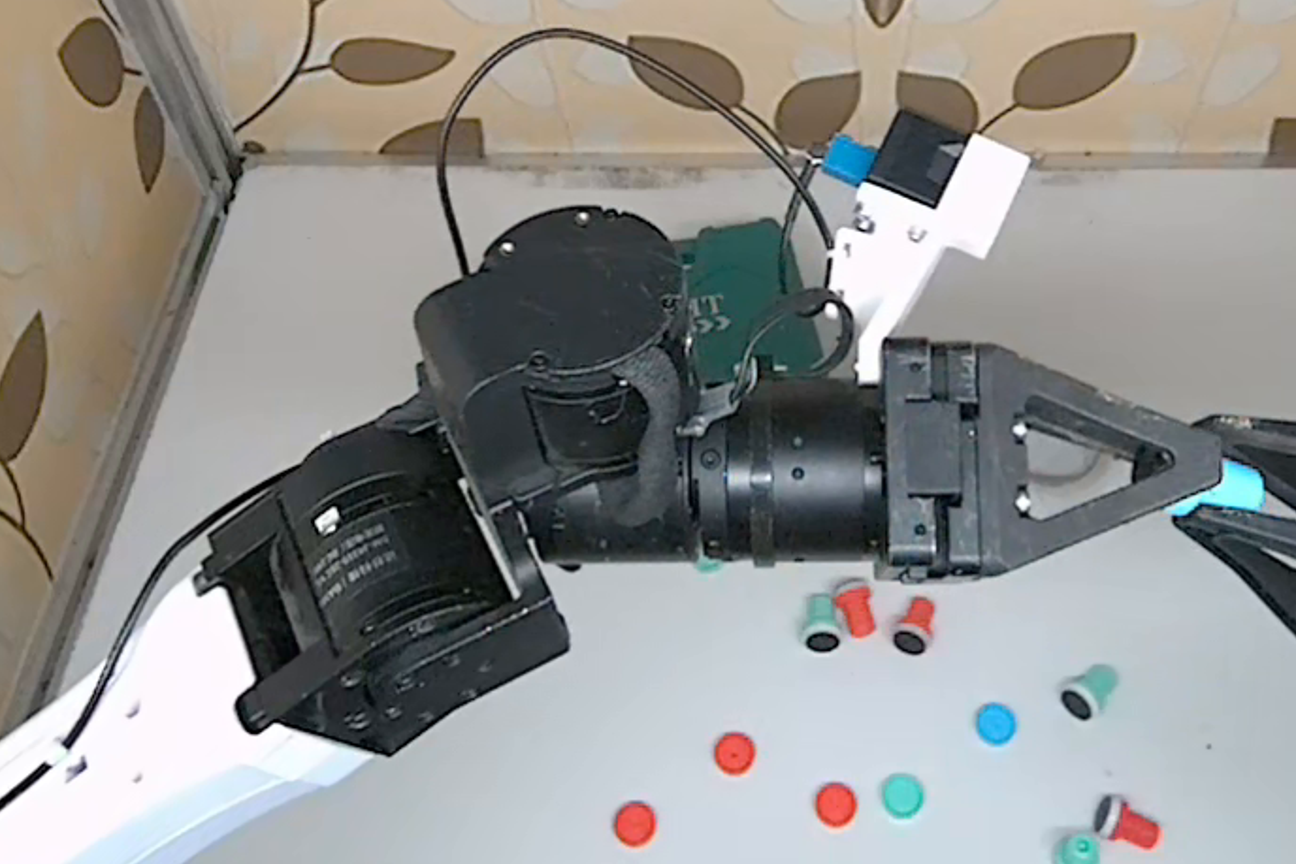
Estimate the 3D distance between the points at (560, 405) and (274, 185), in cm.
98.9
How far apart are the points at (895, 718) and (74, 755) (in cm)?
61.4
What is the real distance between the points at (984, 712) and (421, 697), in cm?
59.4
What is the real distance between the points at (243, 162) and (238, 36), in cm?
13.4
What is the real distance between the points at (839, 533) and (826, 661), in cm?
55.8
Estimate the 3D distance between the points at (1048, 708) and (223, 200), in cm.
83.9
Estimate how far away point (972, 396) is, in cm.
39.8
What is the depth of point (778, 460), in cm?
40.4
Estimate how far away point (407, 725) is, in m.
0.393
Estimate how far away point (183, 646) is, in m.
0.400
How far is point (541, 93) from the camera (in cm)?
120.7
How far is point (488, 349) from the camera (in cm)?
34.6
